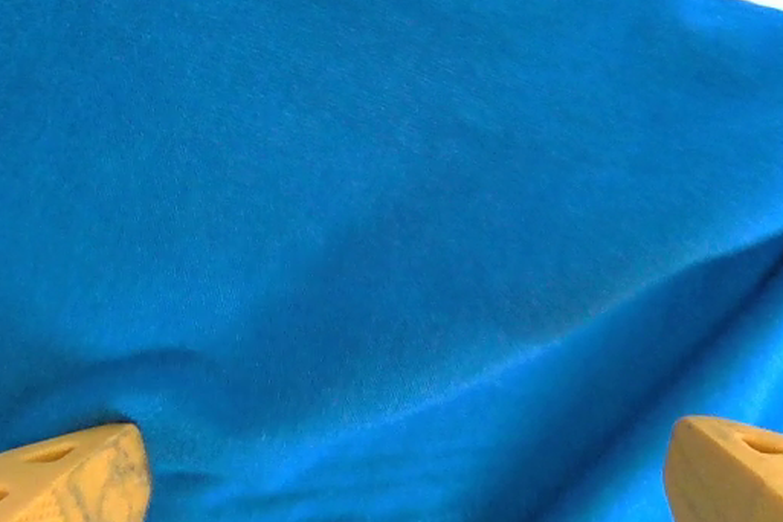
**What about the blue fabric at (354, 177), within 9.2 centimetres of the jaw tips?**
yes

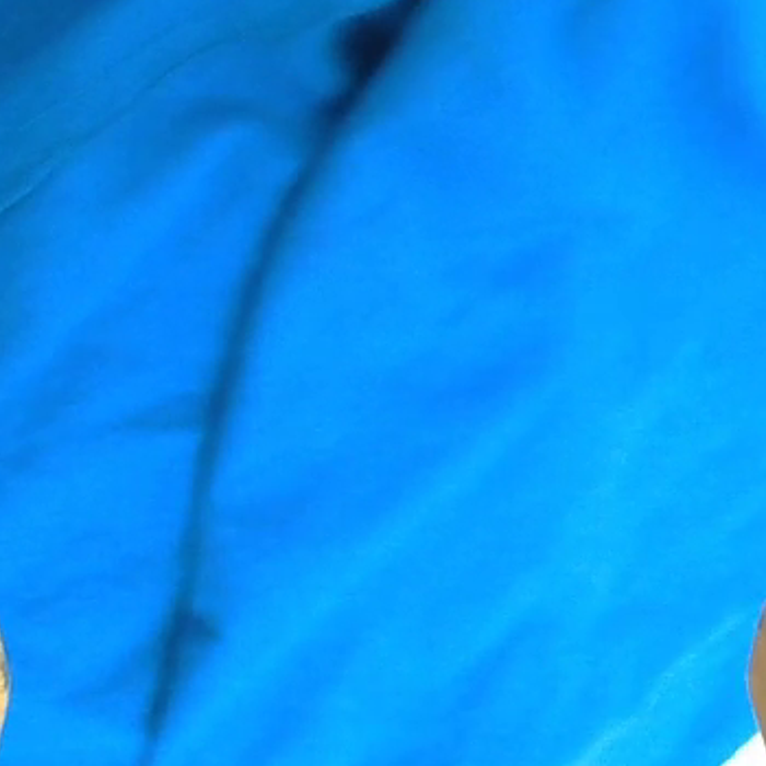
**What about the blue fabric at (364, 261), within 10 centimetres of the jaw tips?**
yes

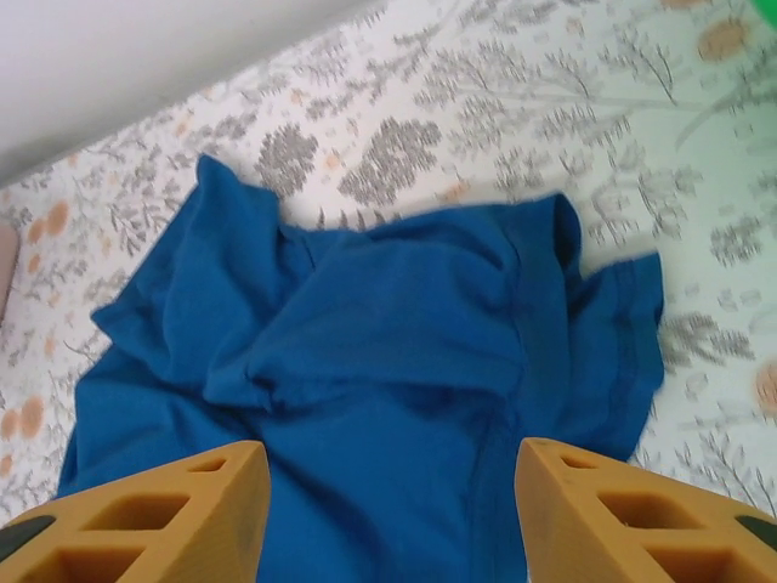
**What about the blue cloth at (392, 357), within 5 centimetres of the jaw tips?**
no

